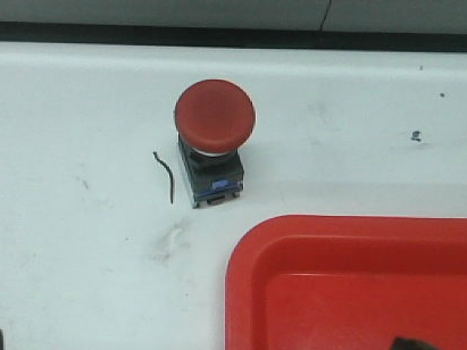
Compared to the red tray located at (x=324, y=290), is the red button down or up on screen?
Up.

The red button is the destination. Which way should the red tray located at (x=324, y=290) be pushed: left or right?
Left.

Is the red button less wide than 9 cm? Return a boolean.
True

